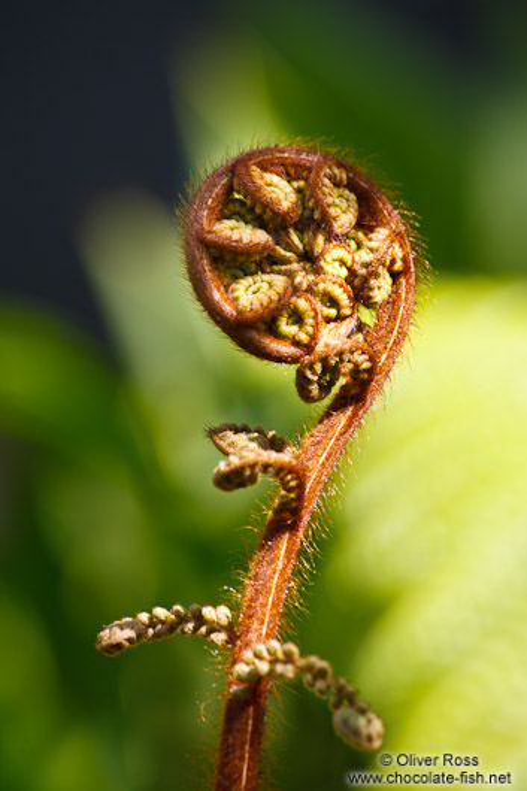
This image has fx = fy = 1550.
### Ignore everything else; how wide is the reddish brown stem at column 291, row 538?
0.6cm

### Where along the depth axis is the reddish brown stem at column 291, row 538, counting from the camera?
27.3cm

